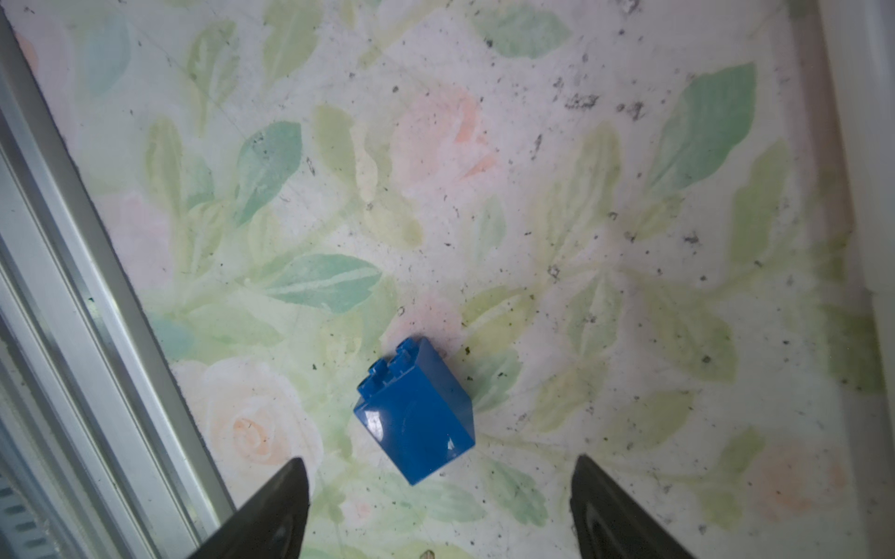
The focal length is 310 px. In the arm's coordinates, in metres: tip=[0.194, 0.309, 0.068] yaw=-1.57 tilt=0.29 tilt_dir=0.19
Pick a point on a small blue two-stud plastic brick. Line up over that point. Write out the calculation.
Small blue two-stud plastic brick: pixel (415, 404)
Going straight down, the gripper lands at: (445, 423)
Gap right in the image ≈ -0.012 m
Gap up in the image ≈ 0.007 m
Image right, in the arm's axes = (cos(yaw), sin(yaw)) = (cos(-1.57), sin(-1.57)) = (0.001, -1.000)
Image up, in the arm's axes = (-sin(yaw), cos(yaw)) = (1.000, 0.001)
Move = gap right × image right + gap up × image up = -0.012 × (0.001, -1.000) + 0.007 × (1.000, 0.001) = (0.007, 0.012) m
New position = tip + move = (0.194, 0.309) + (0.007, 0.012) = (0.201, 0.321) m
Distance to move = √(0.007² + 0.012²) = 0.014 m
Lined up already (within 0.02 m)? 0.014 < 0.02, so yes
